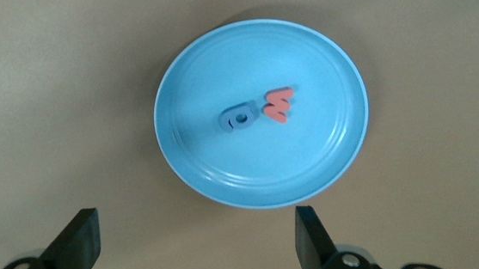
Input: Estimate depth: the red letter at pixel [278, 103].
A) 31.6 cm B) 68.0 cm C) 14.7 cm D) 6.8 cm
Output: A)
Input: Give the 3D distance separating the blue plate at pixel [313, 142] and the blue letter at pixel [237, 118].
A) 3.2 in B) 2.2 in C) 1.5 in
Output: A)
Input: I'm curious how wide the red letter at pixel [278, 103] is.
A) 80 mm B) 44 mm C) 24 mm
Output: C)
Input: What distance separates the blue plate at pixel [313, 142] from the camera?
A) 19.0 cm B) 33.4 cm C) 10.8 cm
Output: B)
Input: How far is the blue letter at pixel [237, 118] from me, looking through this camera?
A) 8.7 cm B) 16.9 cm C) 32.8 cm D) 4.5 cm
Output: C)
